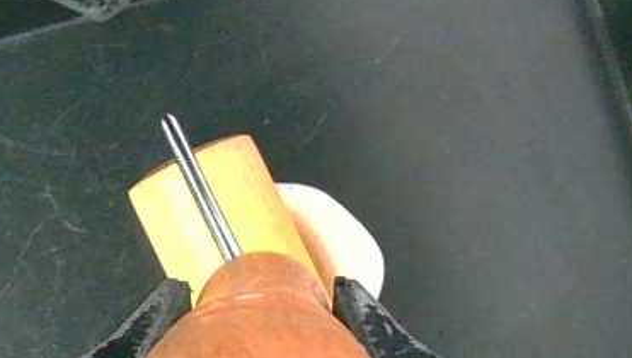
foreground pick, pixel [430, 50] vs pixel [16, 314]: pixel [16, 314]
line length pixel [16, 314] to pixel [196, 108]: 91 millimeters
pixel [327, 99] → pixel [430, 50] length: 44 millimeters
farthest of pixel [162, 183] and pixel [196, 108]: pixel [196, 108]
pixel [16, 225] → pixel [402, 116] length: 139 millimeters
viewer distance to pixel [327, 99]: 262 millimeters
